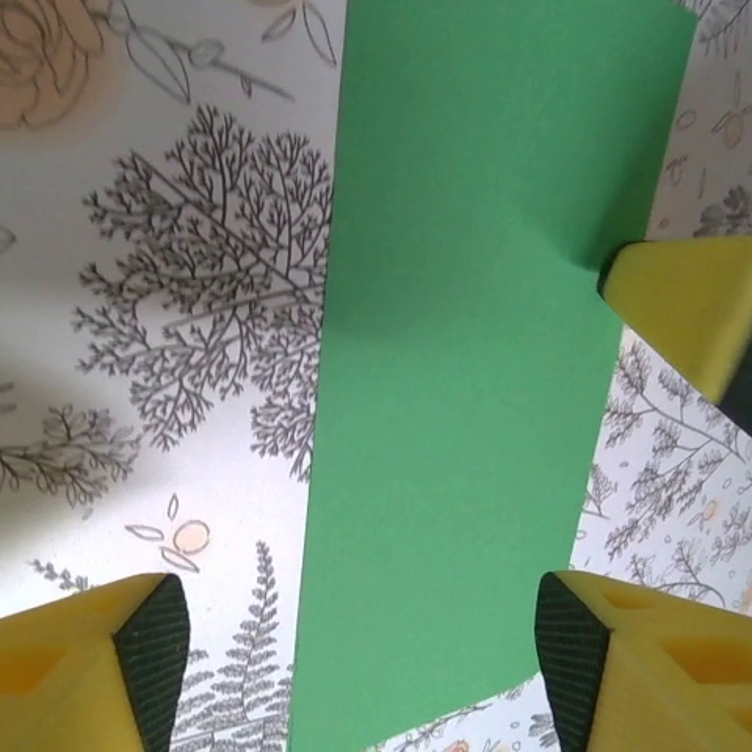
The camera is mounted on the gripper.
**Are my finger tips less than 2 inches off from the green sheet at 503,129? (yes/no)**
No.

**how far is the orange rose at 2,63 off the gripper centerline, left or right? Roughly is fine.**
5 centimeters to the left.

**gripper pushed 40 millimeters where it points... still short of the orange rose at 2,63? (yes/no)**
No.

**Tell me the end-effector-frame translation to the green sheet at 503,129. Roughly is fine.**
3 centimeters to the right, 6 centimeters up, 7 centimeters forward.

